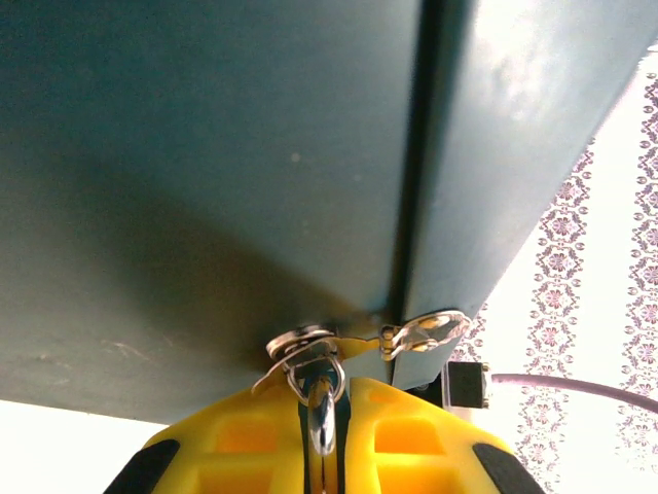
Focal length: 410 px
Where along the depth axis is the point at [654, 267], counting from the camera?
61.8 cm
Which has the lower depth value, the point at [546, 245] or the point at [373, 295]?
the point at [373, 295]
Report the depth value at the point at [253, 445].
7.2 cm
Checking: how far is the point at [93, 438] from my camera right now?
15.7 cm
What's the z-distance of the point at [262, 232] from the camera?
5.1 cm
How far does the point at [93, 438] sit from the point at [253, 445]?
12.2 cm
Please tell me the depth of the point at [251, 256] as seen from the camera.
5.5 cm
